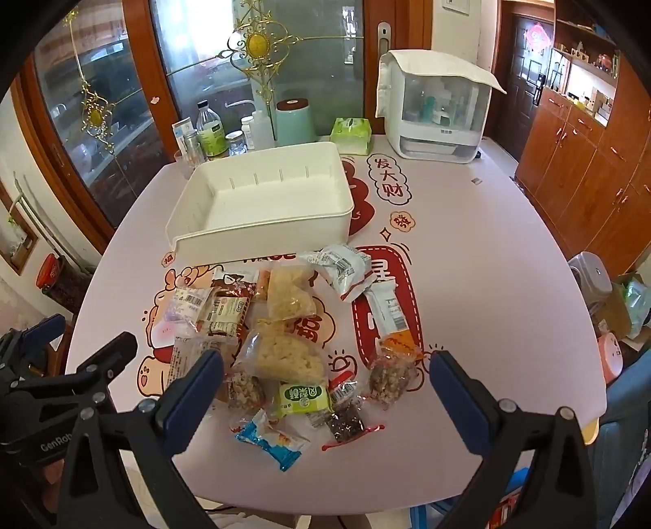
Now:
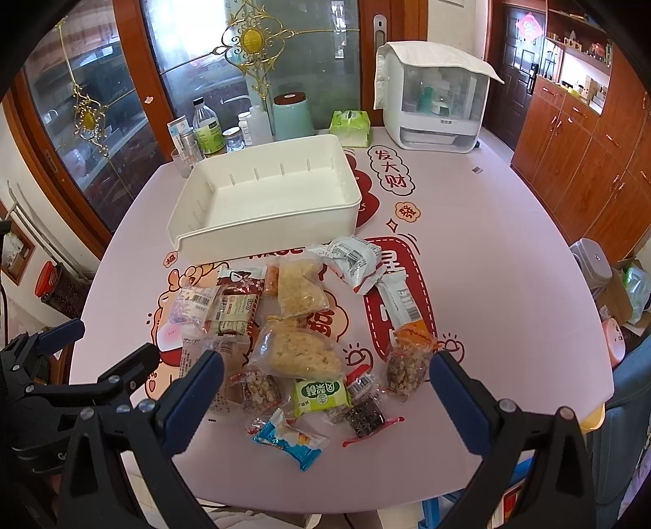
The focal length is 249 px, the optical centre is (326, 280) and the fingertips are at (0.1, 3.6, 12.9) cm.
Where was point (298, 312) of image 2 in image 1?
[286, 317]
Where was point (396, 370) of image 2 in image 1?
[378, 378]
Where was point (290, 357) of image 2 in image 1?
[274, 360]
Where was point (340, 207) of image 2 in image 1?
[334, 215]
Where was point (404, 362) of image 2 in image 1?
[386, 371]
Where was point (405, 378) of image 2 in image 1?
[387, 387]
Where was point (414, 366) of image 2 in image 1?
[397, 375]
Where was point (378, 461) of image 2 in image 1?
[359, 466]
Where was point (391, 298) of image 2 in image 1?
[378, 307]
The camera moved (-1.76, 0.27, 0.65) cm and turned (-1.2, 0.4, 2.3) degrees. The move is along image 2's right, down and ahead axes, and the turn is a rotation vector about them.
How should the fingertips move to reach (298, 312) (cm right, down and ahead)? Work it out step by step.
Same point in image 1: (286, 317)
Lens distortion: too large to triangulate
Depth by eye ~ 31.5 cm
Right of the camera ~ -3.6 cm
Down from the camera ~ 4.2 cm
Offset = (right, down, depth) - fingertips = (-3.6, 4.2, 31.5) - (0.1, 3.6, 12.9) = (-3.7, 0.6, 18.6) cm
Between the fingers? no
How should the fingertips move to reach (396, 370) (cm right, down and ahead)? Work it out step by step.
Same point in image 1: (378, 378)
Lens distortion: too large to triangulate
Depth by eye ~ 27.2 cm
Right of the camera ~ 8.2 cm
Down from the camera ~ 10.6 cm
Offset = (right, down, depth) - fingertips = (8.2, 10.6, 27.2) - (0.1, 3.6, 12.9) = (8.1, 7.0, 14.3) cm
Between the fingers? no
